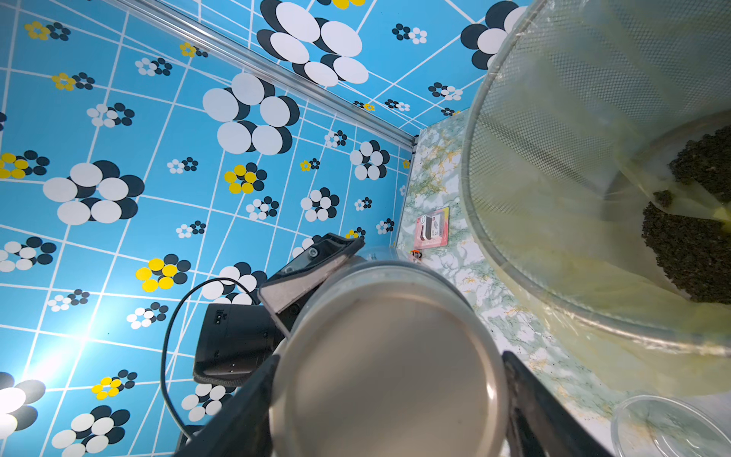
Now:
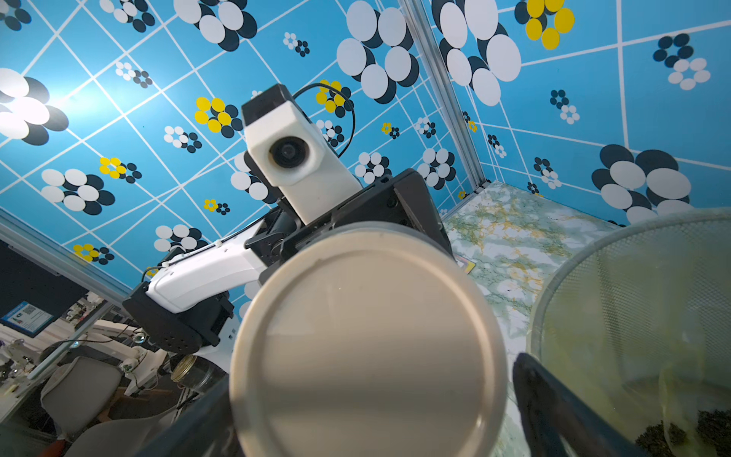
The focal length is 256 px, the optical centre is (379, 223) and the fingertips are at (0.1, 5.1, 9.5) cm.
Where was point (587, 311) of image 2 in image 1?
[514, 167]
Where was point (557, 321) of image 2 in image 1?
[490, 195]
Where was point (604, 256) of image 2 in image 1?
[486, 116]
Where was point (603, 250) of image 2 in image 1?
[481, 113]
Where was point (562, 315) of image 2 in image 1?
[493, 188]
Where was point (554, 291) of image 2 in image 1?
[468, 175]
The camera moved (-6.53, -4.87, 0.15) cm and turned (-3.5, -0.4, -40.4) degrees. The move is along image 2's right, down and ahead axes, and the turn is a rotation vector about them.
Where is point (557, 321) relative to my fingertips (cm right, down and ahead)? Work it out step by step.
In image 1: (490, 195)
Lens distortion: small
Without the rotation = (490, 195) rotated by (3.5, 0.4, 40.4) degrees = (489, 260)
Parallax in x = 489 − 557 = -68 px
Pixels from centre = 489 − 379 = 110 px
Depth = (focal length × move right − pixels from centre × move ahead) ÷ parallax = (256 × (-6.53) − 110 × 0.15) ÷ (-68) = (-1671.68 − 16.5) ÷ (-68) = -1688.18 ÷ (-68) = 24.8 cm
Right of the camera ≈ 17.2 cm
Down from the camera ≈ 8.9 cm
Offset = (right, down, depth) − fingertips = (17.2, 8.9, 24.8) − (0.1, 5.1, 9.5) = (17.1, 3.8, 15.3) cm
If I closed now, would that point be between the fingertips? no
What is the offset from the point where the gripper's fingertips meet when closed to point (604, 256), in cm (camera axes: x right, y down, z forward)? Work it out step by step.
In image 1: (486, 116)
Lens distortion: small, but non-square pixels can throw off triangulation
Estimated depth ≈ 25.0 cm
Right of the camera ≈ 22.0 cm
Down from the camera ≈ 3.0 cm
Offset = (right, down, depth) − fingertips = (22.0, 3.0, 25.0) − (0.1, 5.1, 9.5) = (21.9, -2.1, 15.5) cm
If I closed now, would that point be between the fingertips? no
